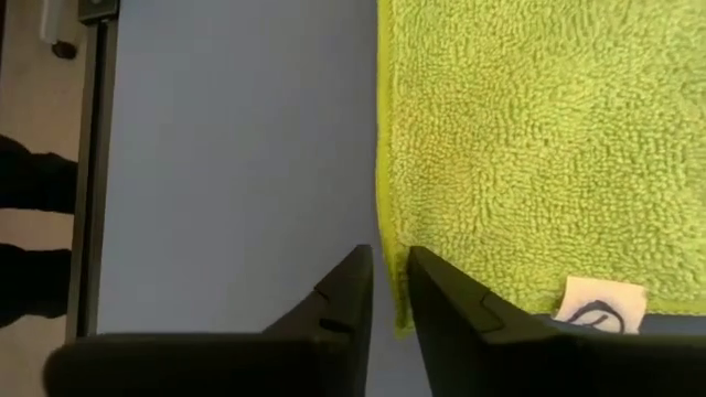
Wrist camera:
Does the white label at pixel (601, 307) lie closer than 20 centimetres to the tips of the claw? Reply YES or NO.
YES.

